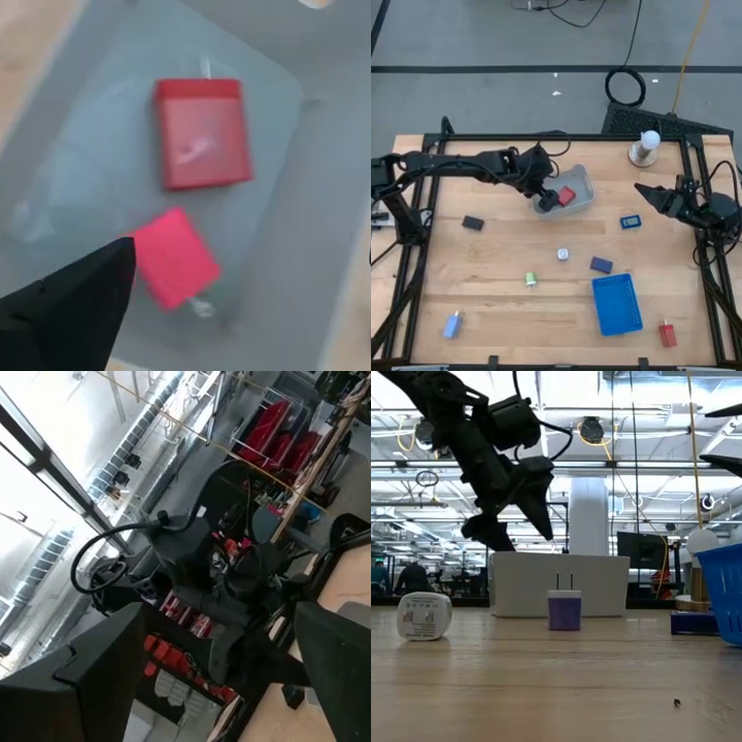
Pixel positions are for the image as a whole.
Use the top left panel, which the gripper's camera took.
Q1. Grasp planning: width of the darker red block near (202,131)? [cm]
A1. 4.6 cm, roughly.

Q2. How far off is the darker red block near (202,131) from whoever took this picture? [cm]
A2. Close to 17.2 cm.

